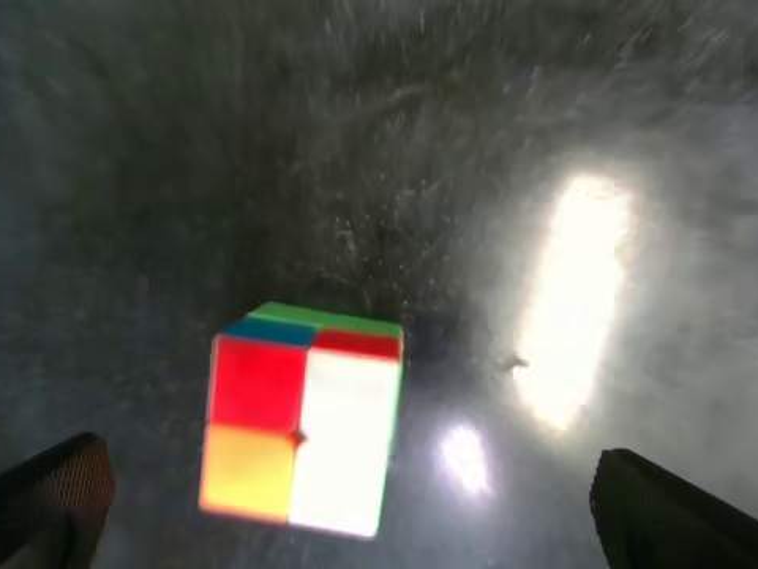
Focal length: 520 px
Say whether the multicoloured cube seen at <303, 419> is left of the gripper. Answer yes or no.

Yes

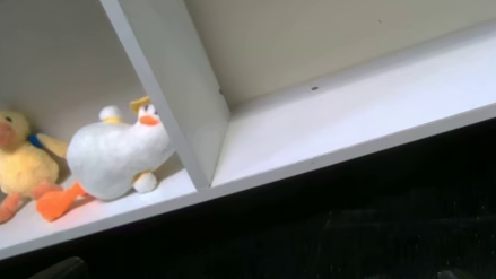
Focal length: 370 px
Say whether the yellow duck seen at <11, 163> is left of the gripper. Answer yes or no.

Yes

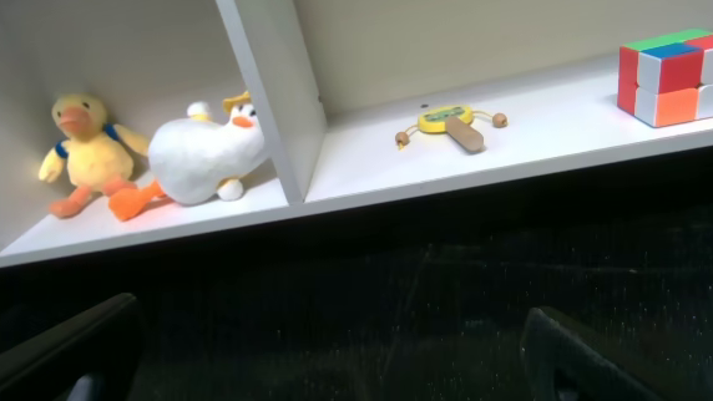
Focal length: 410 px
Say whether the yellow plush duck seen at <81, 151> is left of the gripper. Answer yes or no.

Yes

